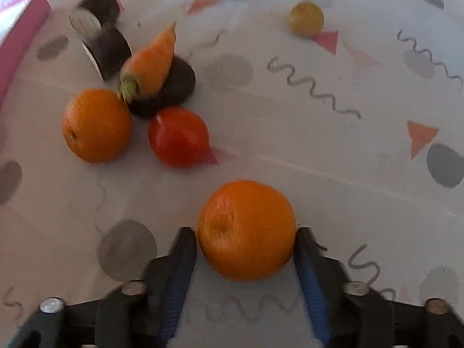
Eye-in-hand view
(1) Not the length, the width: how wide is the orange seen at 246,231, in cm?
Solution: 3.8
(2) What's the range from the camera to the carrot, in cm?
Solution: 12.2
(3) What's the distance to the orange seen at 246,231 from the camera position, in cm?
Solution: 10.0
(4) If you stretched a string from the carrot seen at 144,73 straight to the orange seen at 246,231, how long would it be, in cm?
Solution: 8.4
